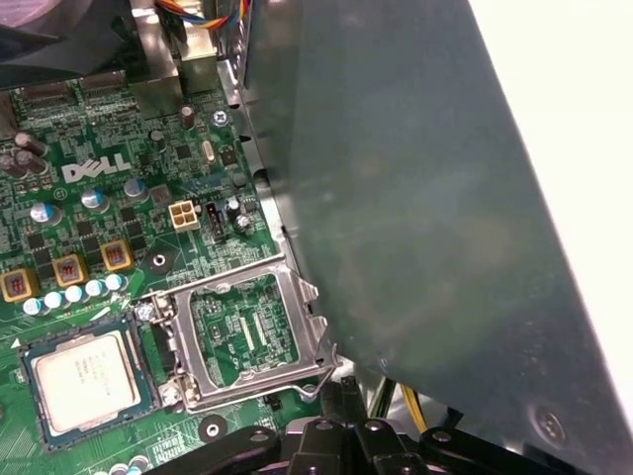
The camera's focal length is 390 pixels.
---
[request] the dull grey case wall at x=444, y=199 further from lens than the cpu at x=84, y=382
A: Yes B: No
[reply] B
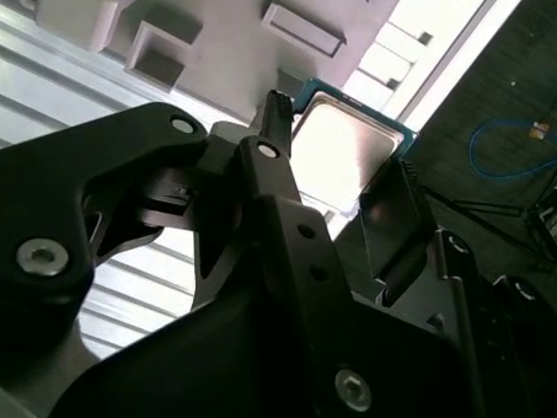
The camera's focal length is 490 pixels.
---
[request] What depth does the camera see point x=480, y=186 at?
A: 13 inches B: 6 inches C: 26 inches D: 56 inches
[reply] D
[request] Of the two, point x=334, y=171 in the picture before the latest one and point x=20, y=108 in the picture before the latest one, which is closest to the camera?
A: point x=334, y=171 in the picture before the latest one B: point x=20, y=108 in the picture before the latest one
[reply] A
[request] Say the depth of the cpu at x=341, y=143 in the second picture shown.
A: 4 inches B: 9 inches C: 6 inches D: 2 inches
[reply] C
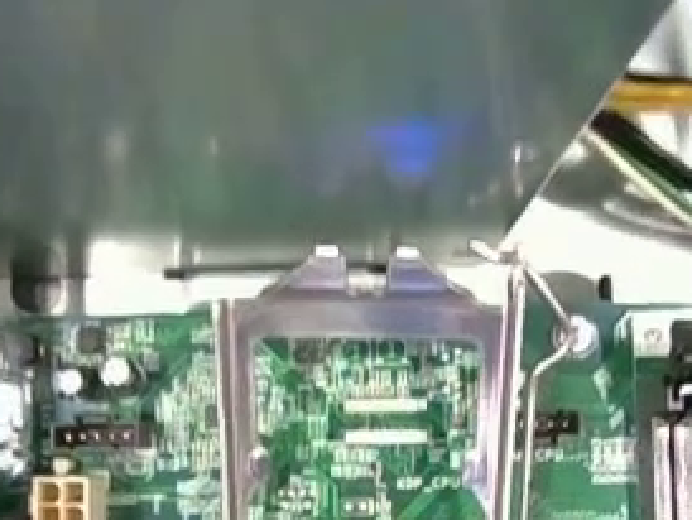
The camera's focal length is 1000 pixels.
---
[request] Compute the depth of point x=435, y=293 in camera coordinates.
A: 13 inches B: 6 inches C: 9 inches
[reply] B
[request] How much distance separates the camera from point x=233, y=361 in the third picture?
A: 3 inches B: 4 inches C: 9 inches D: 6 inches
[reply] D
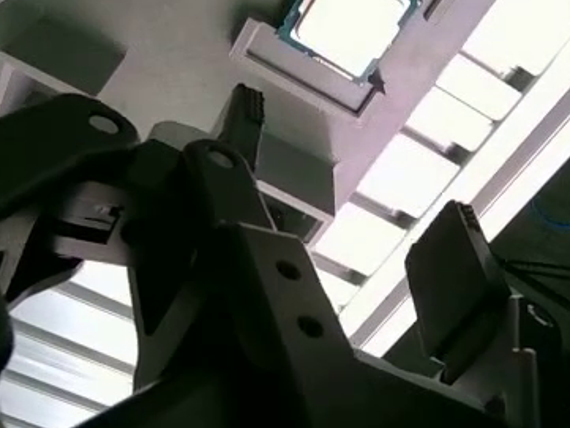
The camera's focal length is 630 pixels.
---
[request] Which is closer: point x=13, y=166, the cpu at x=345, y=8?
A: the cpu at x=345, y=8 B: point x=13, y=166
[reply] B
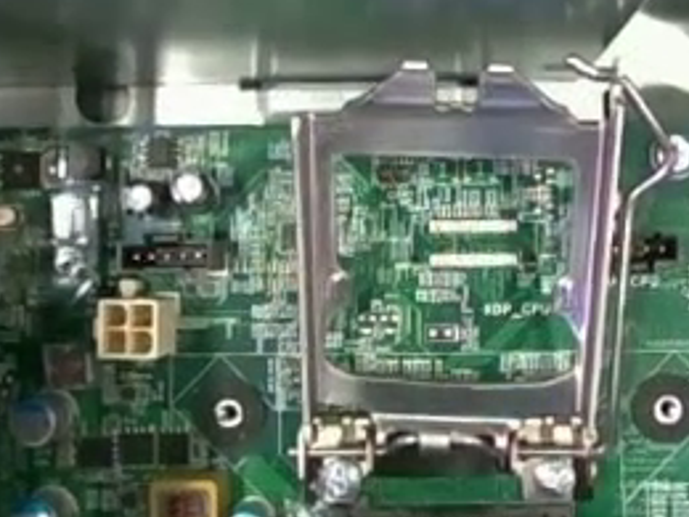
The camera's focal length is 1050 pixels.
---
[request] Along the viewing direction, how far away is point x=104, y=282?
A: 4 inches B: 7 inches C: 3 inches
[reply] B
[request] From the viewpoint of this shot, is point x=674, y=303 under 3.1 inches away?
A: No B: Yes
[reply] A
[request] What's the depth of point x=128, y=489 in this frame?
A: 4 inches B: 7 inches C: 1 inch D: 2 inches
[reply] B
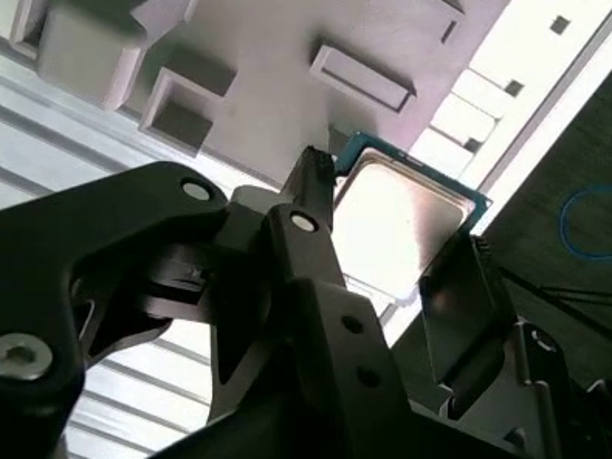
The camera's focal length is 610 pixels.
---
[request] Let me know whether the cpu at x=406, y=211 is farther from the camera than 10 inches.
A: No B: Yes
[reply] A
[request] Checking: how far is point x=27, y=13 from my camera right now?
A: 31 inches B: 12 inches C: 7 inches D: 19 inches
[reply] B
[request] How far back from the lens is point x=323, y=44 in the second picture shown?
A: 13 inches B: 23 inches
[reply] A
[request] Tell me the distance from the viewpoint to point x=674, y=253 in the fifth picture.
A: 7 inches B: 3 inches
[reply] A
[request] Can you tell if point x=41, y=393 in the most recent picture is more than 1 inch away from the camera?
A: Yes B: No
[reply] A
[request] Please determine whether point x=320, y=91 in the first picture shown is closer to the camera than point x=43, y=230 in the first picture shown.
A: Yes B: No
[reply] A
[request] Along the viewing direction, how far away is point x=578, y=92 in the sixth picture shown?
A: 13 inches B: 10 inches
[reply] A
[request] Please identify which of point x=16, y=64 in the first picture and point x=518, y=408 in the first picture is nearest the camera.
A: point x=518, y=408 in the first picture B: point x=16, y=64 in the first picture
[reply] A
